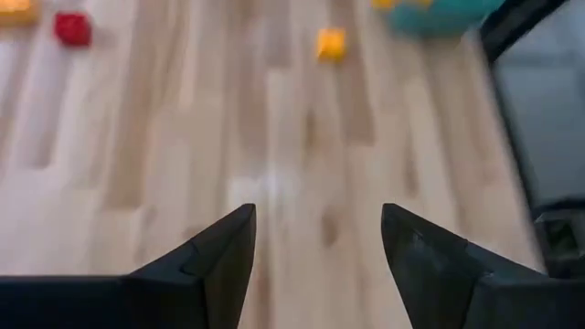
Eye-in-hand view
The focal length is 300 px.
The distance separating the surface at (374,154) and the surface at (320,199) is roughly 89 mm.
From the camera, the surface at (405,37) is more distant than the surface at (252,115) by 75 mm.
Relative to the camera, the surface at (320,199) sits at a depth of 330 mm.
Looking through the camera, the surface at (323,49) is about 374 mm away.
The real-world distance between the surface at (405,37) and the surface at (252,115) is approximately 256 mm.
